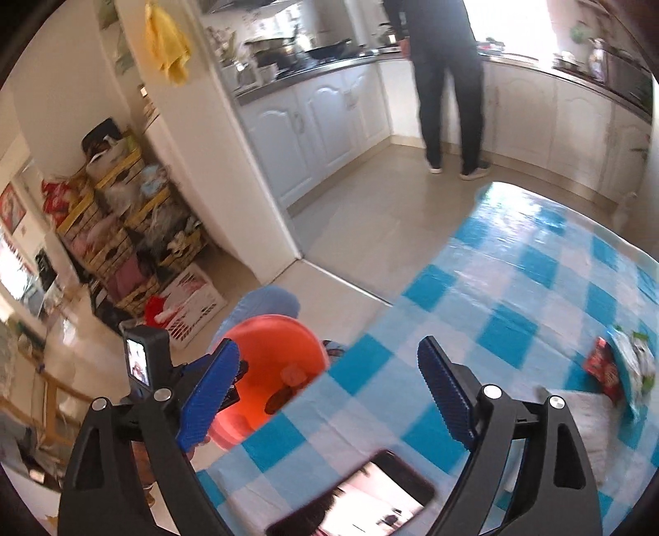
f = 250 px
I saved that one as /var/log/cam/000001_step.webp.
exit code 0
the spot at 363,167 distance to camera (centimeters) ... 167
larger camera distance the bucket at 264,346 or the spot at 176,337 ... spot at 176,337
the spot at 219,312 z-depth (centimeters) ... 113
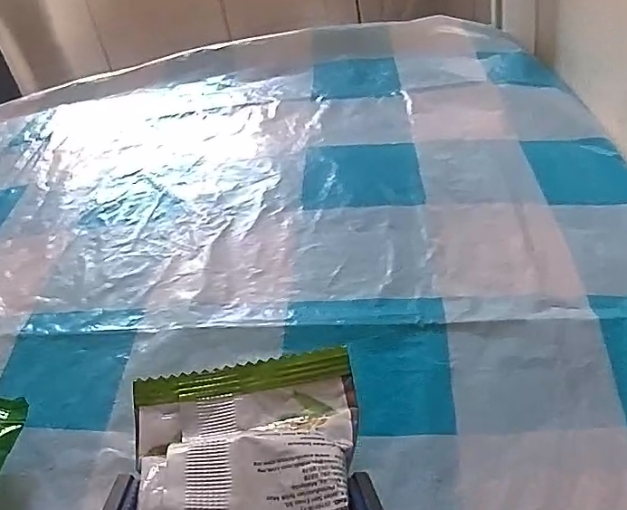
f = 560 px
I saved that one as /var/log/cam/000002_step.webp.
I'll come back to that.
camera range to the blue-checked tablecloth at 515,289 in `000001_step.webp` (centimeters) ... 23
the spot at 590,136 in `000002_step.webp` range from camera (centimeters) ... 27
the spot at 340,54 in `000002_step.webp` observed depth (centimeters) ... 37
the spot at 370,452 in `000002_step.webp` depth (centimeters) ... 15
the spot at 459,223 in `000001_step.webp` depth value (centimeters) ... 112
